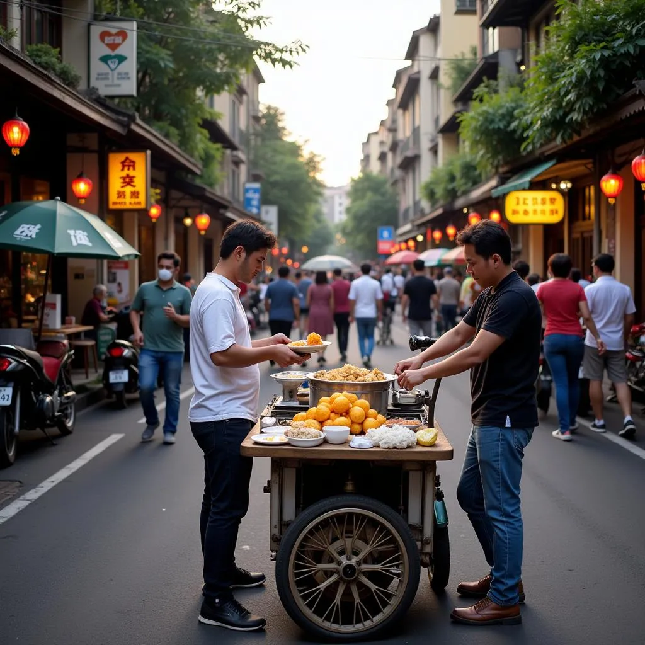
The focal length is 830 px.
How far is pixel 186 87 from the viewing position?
2114cm

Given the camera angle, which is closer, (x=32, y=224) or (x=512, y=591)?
(x=512, y=591)

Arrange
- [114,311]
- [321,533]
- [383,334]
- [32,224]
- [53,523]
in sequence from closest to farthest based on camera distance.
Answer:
[321,533] → [53,523] → [32,224] → [114,311] → [383,334]

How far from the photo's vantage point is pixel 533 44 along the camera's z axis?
17.4 m

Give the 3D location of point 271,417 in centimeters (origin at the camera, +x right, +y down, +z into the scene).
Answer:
(-29, 55, 480)

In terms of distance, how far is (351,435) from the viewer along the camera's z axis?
14.2 ft

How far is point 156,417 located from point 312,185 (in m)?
47.4

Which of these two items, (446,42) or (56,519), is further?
(446,42)

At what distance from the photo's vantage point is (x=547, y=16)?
2175cm

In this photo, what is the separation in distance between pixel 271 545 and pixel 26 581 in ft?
5.53

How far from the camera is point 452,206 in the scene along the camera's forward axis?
3014cm

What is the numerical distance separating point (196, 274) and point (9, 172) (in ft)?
57.4

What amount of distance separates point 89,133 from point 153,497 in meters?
11.3

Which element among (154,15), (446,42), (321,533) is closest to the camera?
(321,533)

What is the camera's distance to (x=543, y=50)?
17891mm

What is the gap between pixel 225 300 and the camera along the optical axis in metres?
4.23

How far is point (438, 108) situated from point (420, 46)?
6.67 meters

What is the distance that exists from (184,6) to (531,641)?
18.1 meters

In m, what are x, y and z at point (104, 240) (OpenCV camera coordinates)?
(-2.70, -1.01, 10.20)

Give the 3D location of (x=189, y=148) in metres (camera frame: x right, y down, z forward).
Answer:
(-3.61, -4.72, 22.39)

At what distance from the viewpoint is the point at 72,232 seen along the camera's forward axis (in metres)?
9.91

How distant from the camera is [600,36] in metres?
12.9

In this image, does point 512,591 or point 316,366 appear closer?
point 512,591
